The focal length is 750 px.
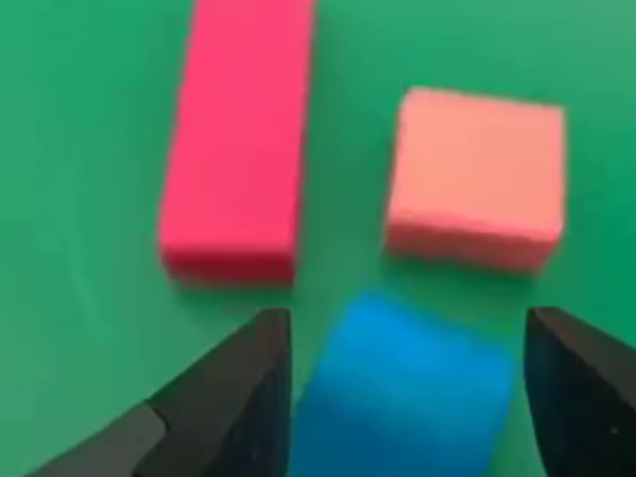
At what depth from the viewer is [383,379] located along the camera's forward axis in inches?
4.61

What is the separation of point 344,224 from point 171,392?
0.275 ft

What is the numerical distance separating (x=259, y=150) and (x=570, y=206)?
6.8cm

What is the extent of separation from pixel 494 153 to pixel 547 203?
0.014 meters

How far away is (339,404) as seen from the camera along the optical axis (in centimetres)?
11.8

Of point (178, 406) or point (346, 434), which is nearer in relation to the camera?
point (178, 406)

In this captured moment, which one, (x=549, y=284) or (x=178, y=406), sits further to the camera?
(x=549, y=284)

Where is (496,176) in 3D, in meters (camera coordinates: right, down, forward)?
(0.035, -0.012, 0.143)

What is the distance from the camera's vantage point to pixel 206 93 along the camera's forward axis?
0.500ft

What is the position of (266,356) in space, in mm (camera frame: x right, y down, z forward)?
(-6, 14, 87)

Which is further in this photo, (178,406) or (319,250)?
(319,250)

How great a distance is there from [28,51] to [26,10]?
0.014 meters

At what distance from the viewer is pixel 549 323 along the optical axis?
0.320 ft

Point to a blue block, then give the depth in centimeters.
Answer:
[392,418], 11.6 centimeters

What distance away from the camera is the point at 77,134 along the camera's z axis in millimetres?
166

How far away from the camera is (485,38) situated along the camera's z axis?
0.594 ft

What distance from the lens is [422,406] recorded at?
0.116 metres

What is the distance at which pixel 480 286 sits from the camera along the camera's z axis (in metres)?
0.150
